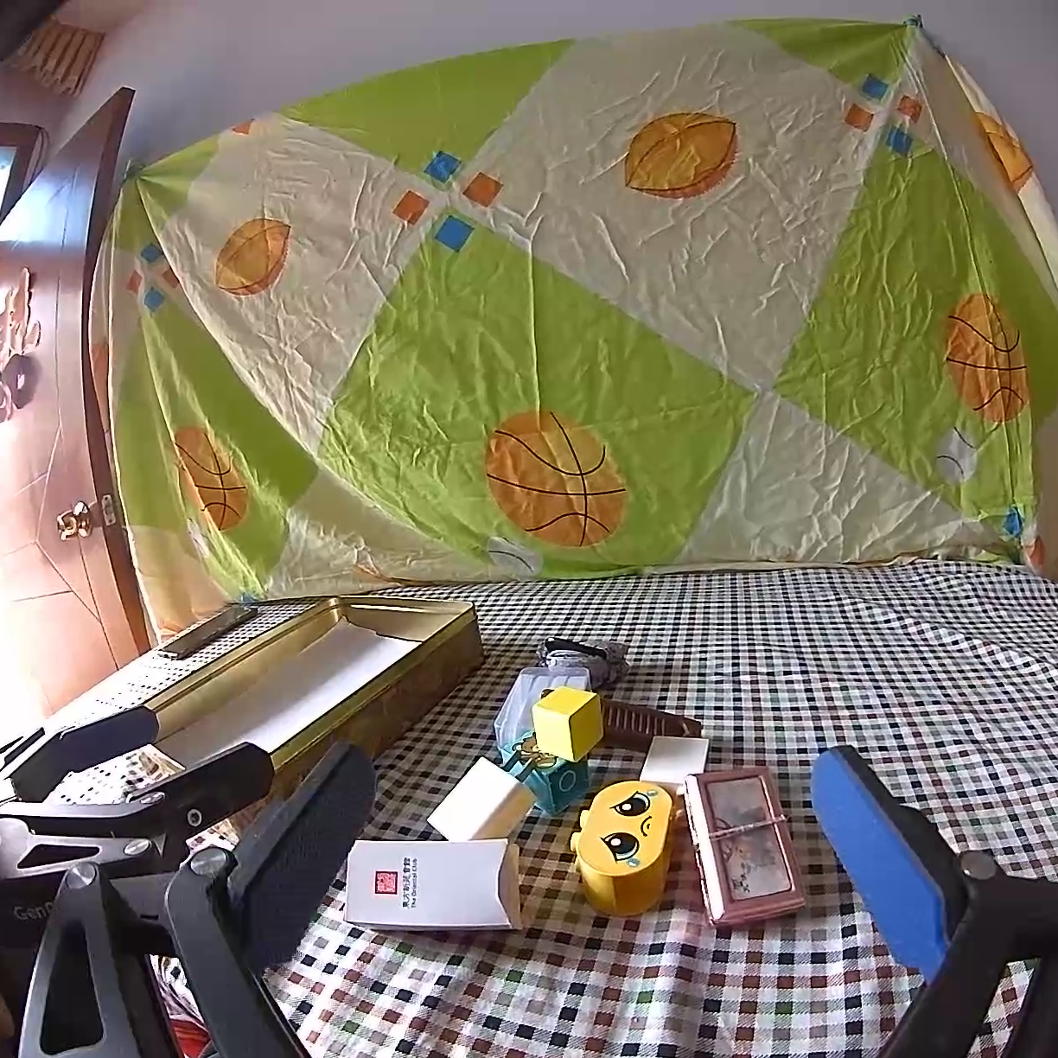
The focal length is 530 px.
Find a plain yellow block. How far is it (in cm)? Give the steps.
Pixel: (568, 719)
Opposite edges: (567, 686), (567, 760)
Size in the image = 760 − 686 = 74 px
Actual size ≈ 3.9 cm
Depth = focal length × actual size / size in the image = 530 × 3.9 / 74 = 27.9 cm
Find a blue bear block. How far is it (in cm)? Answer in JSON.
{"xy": [558, 782], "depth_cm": 27.3}
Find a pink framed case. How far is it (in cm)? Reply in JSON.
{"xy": [750, 879], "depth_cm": 19.2}
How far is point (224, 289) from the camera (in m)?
0.512
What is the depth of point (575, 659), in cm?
39.1
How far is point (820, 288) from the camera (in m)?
0.474
